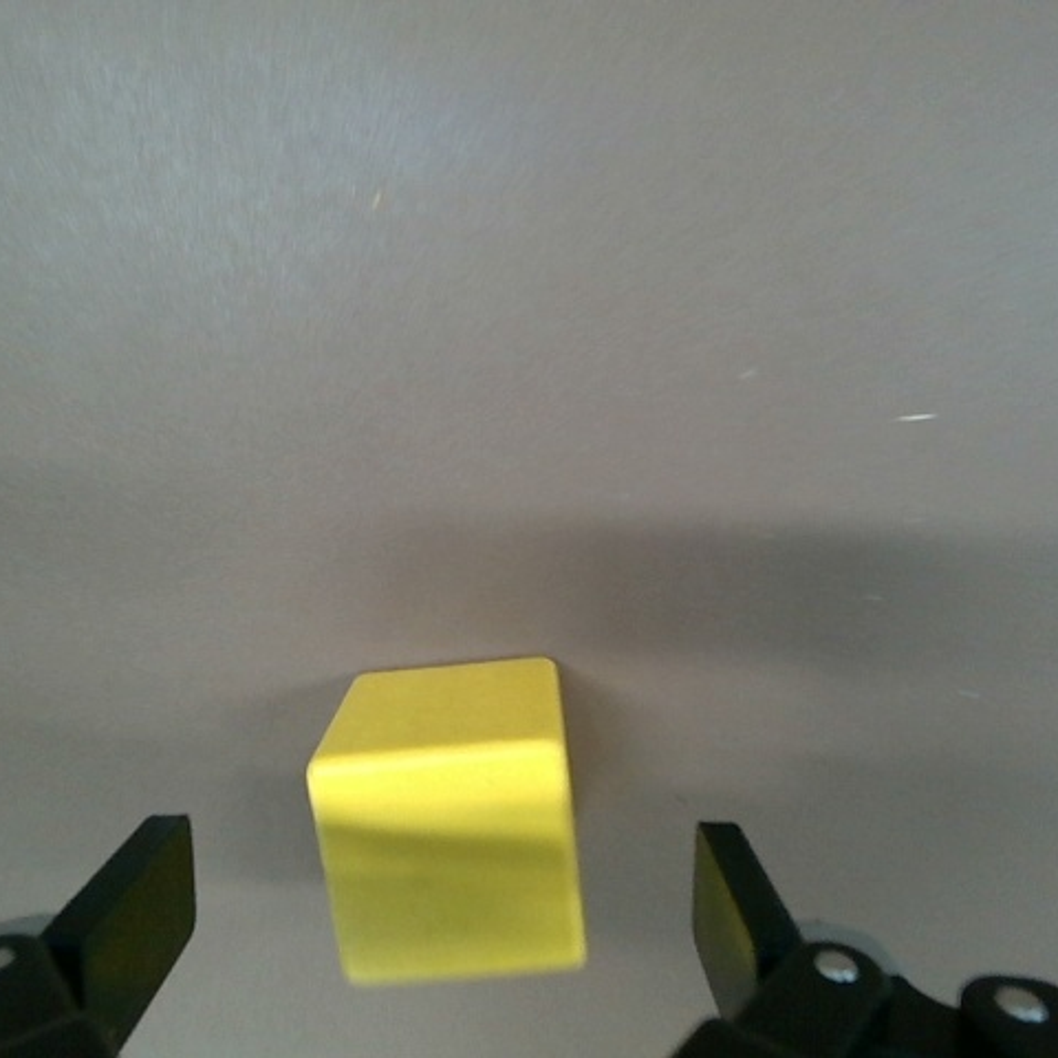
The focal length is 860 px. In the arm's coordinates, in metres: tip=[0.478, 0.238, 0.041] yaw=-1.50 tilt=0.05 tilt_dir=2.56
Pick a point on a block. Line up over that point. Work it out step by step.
Block: pixel (452, 823)
Where the gripper would land: (451, 843)
Gap right in the image: about 0.001 m
Gap up in the image: about 0.009 m
Image right, in the arm's axes = (cos(yaw), sin(yaw)) = (cos(-1.50), sin(-1.50)) = (0.071, -0.997)
Image up, in the arm's axes = (-sin(yaw), cos(yaw)) = (0.997, 0.071)
Move = gap right * image right + gap up * image up = 0.001 * (0.071, -0.997) + 0.009 * (0.997, 0.071) = (0.009, 0.000) m
Goal = tip + move = (0.478, 0.238) + (0.009, 0.000) = (0.487, 0.238) m
Length of the move = sqrt(0.009^2 + 0.000^2) = 0.009 m
Lined up already (within 0.02 m)? 0.009 < 0.02, so yes
